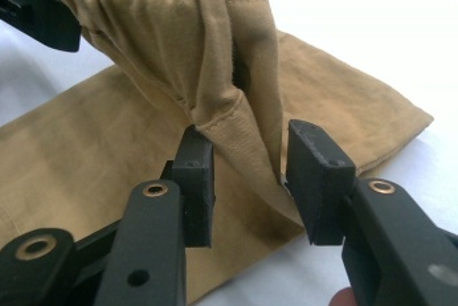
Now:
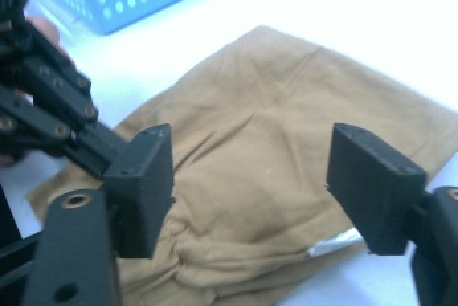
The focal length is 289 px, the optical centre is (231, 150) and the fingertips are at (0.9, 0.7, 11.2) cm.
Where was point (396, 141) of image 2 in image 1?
[356, 122]
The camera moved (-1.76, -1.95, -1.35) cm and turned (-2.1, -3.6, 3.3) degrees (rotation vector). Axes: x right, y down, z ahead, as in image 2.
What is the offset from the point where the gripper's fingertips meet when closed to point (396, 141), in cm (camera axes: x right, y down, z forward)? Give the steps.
Match in image 1: (356, 122)
Lens distortion: small
Corrected for the turn = (356, 122) rotated by (2.1, 3.6, -3.3) degrees = (377, 102)
Disparity in y = 102 - 141 = -39 px
Pixels from centre = 102 - 150 = -48 px
Depth = (focal length * move down - pixels from centre * move ahead) / disparity = (289 * (-1.95) - (-48) * (-1.35)) / (-39) = (-563.55 - 64.8) / (-39) = -628.35 / (-39) = 16.1 cm
Right of the camera = (x - centre x) * depth / focal length = (396 - 231) * 16.1 / 289 = 9.2 cm
Down from the camera = (y - centre y) * depth / focal length = (141 - 150) * 16.1 / 289 = -0.5 cm
Offset = (right, down, depth) - fingertips = (9.2, -0.5, 16.1) - (0.9, 0.7, 11.2) = (8.3, -1.2, 4.9) cm
Is that point where the fingertips would close? no
